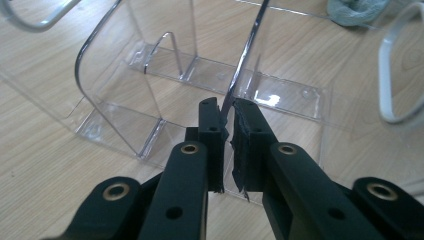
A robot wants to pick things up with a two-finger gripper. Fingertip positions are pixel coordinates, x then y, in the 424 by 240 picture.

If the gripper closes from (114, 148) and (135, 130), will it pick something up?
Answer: No

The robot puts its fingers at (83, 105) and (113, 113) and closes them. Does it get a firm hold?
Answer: No

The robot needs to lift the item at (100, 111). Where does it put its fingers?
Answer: [[88, 117], [109, 102]]

